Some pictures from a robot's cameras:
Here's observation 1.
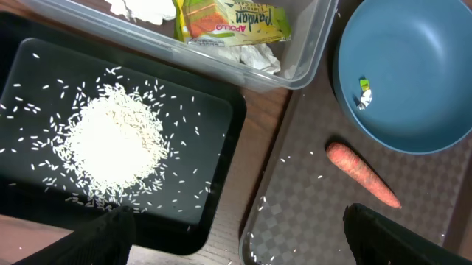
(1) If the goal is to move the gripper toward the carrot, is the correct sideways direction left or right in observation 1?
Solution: right
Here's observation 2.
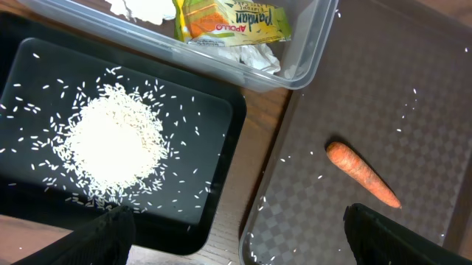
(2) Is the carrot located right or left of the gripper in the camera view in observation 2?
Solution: right
